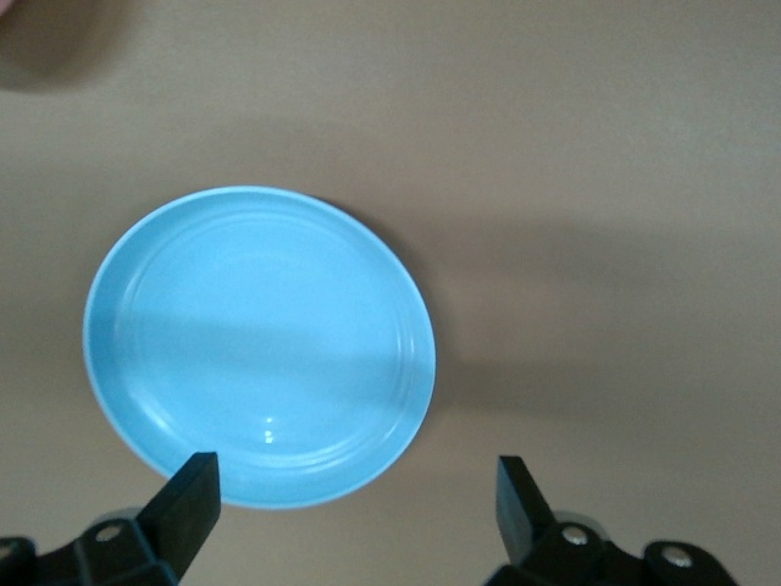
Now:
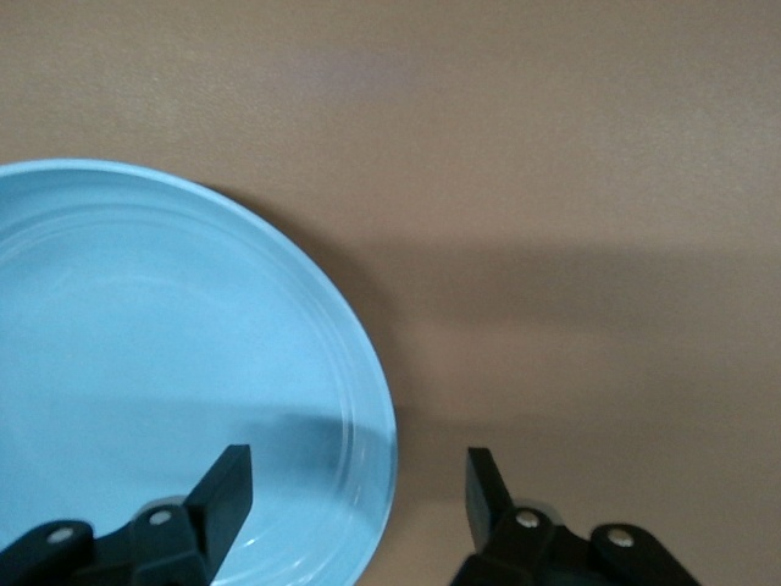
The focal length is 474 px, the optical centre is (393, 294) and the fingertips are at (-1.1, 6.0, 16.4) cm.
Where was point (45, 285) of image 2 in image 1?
[212, 258]
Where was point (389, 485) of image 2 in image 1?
[429, 393]
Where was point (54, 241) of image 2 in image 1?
[221, 231]
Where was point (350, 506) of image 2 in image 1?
[400, 407]
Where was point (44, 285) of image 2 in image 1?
[212, 258]
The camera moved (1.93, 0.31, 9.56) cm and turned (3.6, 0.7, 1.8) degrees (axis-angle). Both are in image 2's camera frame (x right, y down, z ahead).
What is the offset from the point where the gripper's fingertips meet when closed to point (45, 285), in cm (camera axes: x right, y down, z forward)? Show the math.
Match in image 1: (212, 258)
Lens distortion: small
Without the rotation = (212, 258) rotated by (-3.6, -0.7, -1.8) degrees = (205, 294)
Parallax in x = 205 - 45 = 160 px
Pixels from centre = 205 - 393 = -188 px
Depth = (focal length × move right - pixels from centre × move ahead) / parallax = (474 × 1.93 - (-188) × 9.56) / 160 = (914.82 - (-1797.28)) / 160 = 2712.1 / 160 = 17.0 cm
Right of the camera = (x - centre x) × depth / focal length = (45 - 393) × 17.0 / 474 = -12.5 cm
Down from the camera = (y - centre y) × depth / focal length = (285 - 294) × 17.0 / 474 = -0.3 cm
From the fingertips = (right, down, depth) - fingertips = (-12.5, -0.3, 17.0) - (-1.1, 6.0, 16.4) = (-11.4, -6.3, 0.6) cm
Would closing now pinch that exact spot? no
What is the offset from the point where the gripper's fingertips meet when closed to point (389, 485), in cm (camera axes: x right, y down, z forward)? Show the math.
Match in image 1: (429, 393)
Lens distortion: small
Without the rotation = (429, 393) rotated by (-3.6, -0.7, -1.8) degrees = (427, 423)
Parallax in y = 423 - 485 = -62 px
Pixels from centre = 423 - 294 = 129 px
Depth = (focal length × move down - pixels from centre × move ahead) / parallax = (474 × 0.31 - 129 × 9.56) / (-62) = (146.94 - 1233.24) / (-62) = -1086.3 / (-62) = 17.5 cm
Right of the camera = (x - centre x) × depth / focal length = (389 - 393) × 17.5 / 474 = -0.1 cm
Down from the camera = (y - centre y) × depth / focal length = (485 - 294) × 17.5 / 474 = 7.1 cm
From the fingertips = (right, down, depth) - fingertips = (-0.1, 7.1, 17.5) - (-1.1, 6.0, 16.4) = (1.0, 1.1, 1.1) cm
Would closing now pinch that exact spot? maybe
